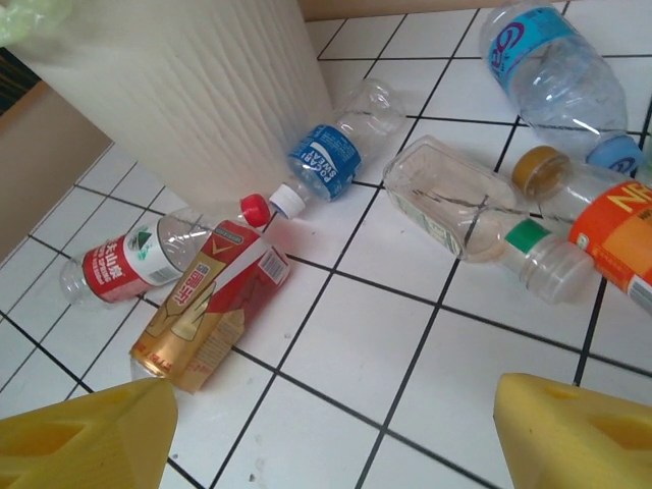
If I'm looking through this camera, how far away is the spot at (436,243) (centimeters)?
34.2 centimeters

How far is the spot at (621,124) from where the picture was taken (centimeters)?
30.4 centimeters

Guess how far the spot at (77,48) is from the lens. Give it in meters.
0.273 meters

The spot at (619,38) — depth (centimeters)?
39.2 centimeters

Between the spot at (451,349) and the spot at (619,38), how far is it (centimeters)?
35.8 centimeters

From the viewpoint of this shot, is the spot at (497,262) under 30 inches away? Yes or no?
yes

